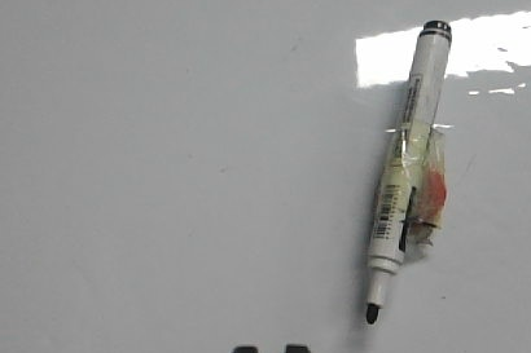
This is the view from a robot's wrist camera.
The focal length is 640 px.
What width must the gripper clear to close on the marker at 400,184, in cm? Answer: Something like 1.6 centimetres.
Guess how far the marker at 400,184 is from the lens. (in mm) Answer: The marker at 400,184 sits about 262 millimetres away.
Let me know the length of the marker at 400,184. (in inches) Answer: 5.3 inches or so.
